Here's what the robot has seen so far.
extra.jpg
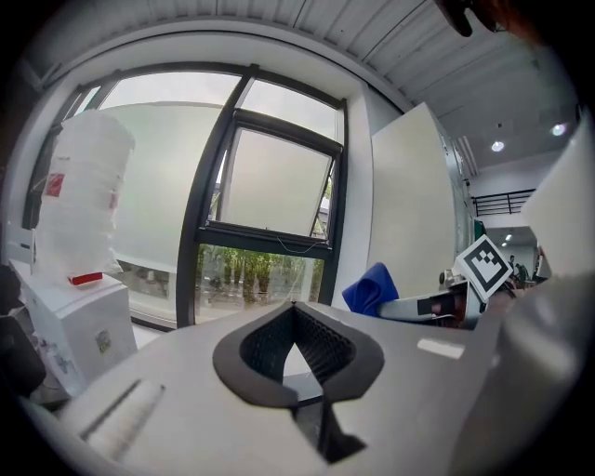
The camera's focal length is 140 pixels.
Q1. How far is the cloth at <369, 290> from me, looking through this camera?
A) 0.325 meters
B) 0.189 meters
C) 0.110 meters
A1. B

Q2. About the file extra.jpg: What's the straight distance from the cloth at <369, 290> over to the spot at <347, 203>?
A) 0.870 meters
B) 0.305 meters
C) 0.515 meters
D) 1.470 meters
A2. A

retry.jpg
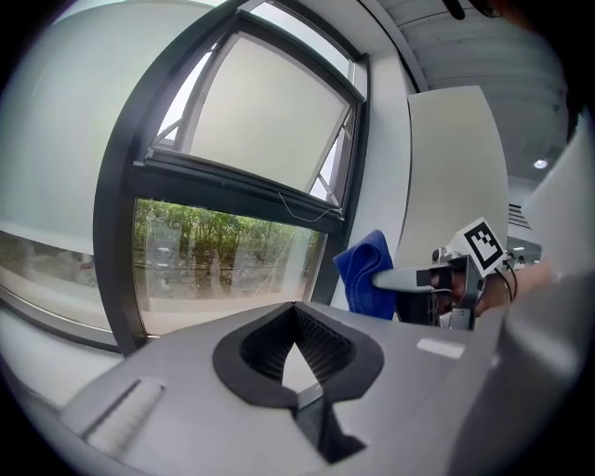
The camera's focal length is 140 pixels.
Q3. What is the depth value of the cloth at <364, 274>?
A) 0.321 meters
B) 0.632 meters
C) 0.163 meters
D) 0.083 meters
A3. C

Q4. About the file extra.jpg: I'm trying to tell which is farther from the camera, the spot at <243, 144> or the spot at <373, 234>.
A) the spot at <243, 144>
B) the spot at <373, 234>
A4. A

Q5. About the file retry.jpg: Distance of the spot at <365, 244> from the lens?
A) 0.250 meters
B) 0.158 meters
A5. B

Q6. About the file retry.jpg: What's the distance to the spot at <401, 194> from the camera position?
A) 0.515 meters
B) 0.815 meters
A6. A

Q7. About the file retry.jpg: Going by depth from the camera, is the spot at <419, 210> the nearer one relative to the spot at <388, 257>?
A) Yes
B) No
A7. B

